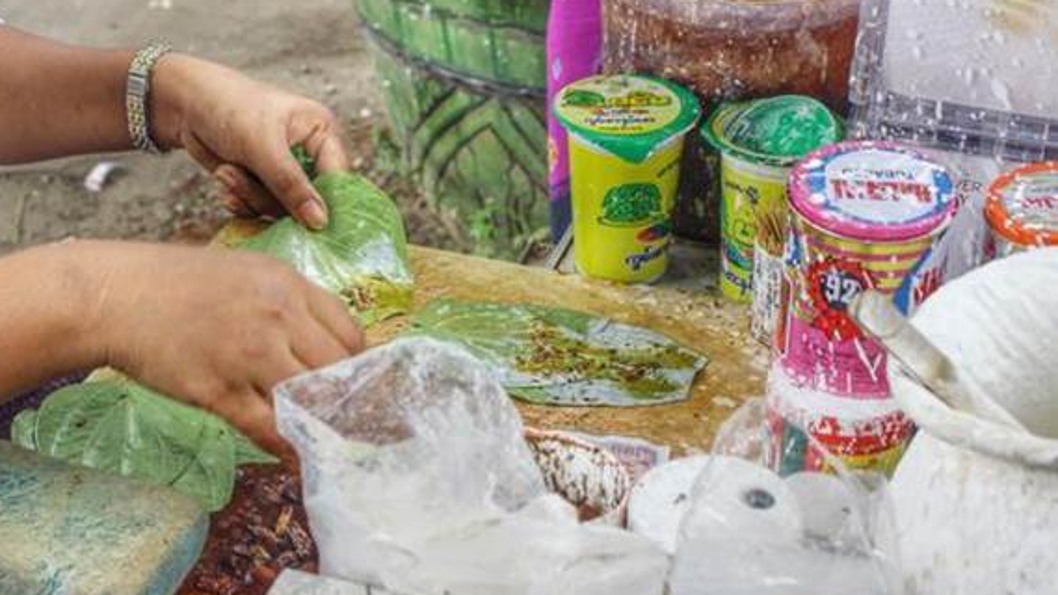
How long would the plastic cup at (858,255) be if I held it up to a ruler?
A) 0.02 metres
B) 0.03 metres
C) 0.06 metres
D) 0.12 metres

D) 0.12 metres

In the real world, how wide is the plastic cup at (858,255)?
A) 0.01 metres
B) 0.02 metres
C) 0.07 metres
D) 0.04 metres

C) 0.07 metres

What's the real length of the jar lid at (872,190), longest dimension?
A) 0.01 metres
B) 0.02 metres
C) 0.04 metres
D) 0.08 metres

D) 0.08 metres

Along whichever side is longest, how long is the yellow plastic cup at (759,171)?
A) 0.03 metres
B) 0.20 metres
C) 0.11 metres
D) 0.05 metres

C) 0.11 metres

